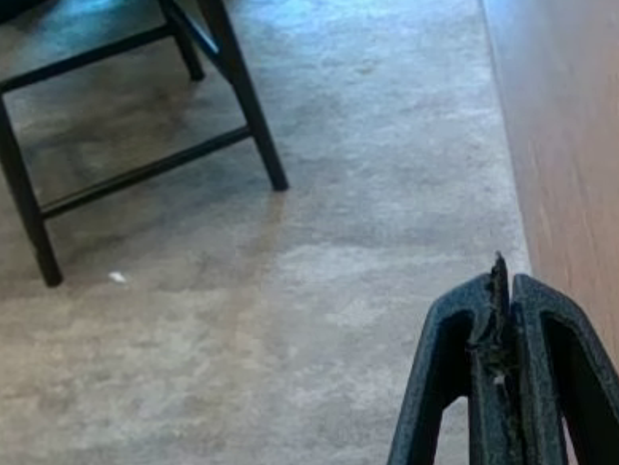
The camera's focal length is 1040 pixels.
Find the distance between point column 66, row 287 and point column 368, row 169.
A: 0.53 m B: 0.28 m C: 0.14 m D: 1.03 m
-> A
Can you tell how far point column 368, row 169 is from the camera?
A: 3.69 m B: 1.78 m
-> B
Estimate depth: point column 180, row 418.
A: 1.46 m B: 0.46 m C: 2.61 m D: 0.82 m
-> A
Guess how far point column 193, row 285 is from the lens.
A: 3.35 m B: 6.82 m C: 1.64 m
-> C
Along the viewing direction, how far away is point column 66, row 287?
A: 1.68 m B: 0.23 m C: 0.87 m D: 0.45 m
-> A
